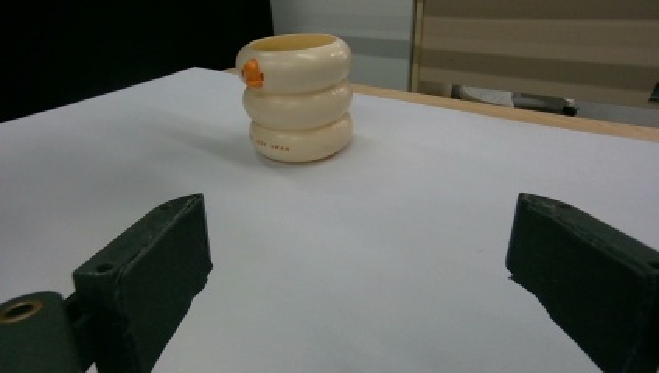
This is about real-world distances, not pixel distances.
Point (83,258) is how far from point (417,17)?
145.5cm.
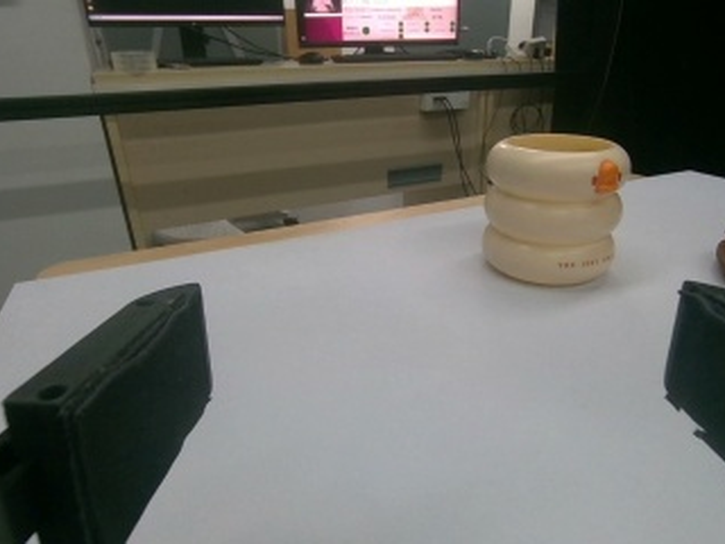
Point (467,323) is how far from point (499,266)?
7.6cm.
